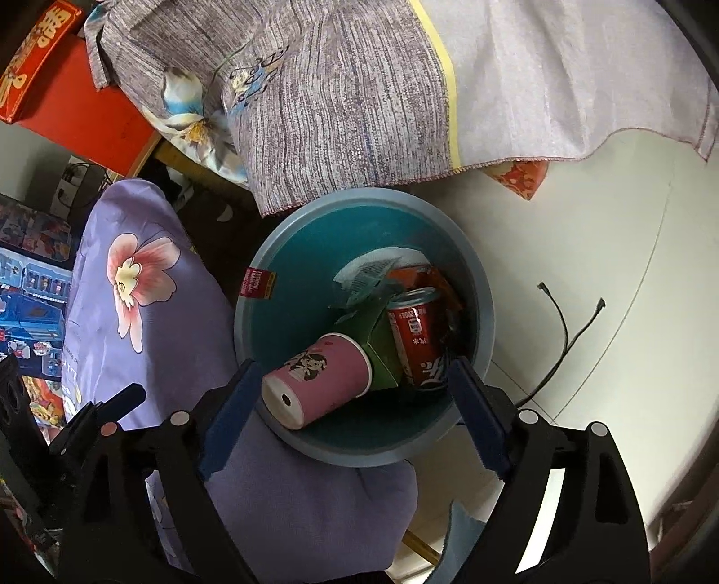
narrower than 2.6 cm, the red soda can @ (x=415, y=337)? No
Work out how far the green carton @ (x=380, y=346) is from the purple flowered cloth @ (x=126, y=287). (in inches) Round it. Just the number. 11
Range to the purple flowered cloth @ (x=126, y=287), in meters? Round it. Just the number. 0.23
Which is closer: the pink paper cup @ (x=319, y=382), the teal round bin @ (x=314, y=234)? pink paper cup
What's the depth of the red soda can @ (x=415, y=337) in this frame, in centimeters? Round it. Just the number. 25
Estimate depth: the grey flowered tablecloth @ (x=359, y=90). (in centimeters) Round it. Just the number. 20
